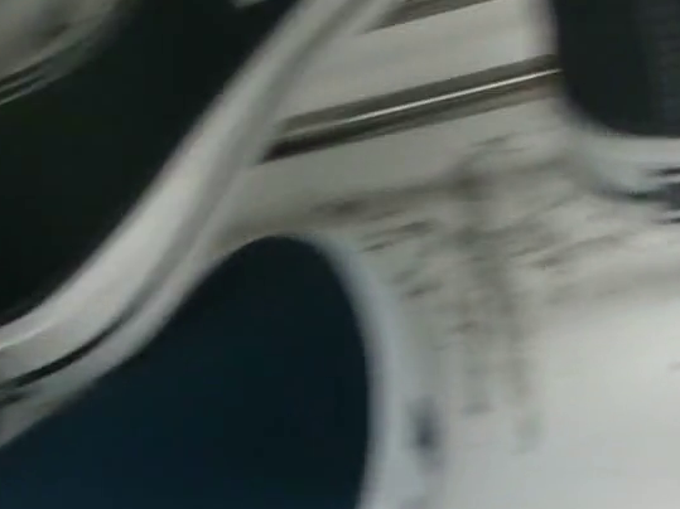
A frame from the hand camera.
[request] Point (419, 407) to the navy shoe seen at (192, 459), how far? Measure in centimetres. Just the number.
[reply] 6.6
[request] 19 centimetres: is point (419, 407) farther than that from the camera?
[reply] Yes
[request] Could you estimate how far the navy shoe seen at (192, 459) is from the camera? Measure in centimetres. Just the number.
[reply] 27.7
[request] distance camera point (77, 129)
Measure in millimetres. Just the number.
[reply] 266
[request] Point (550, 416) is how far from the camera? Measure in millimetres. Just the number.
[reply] 317
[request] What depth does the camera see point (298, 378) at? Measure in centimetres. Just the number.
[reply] 30.5
